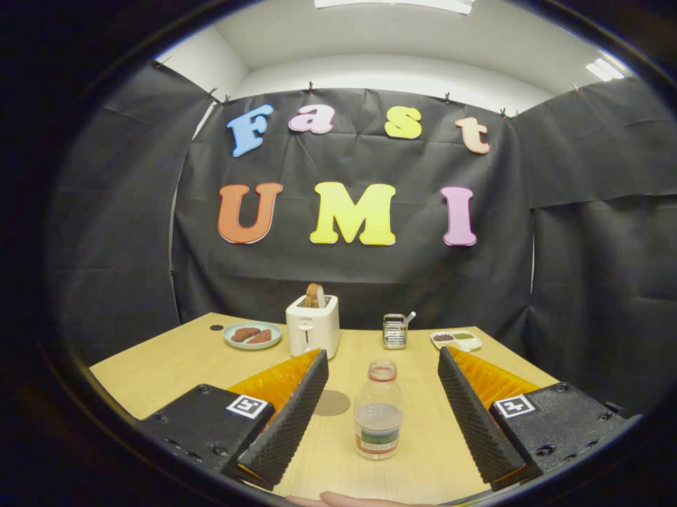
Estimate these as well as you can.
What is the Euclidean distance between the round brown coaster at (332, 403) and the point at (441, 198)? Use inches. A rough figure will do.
I'd say 37 in.
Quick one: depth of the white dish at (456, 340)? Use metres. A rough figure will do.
Roughly 0.61 m from the viewpoint.
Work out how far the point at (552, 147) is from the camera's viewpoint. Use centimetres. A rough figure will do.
I'd estimate 65 cm.
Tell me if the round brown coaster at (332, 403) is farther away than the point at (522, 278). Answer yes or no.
no
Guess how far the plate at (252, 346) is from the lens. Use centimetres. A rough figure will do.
It's 57 cm away.
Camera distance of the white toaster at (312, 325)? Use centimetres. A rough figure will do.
Close to 53 cm.
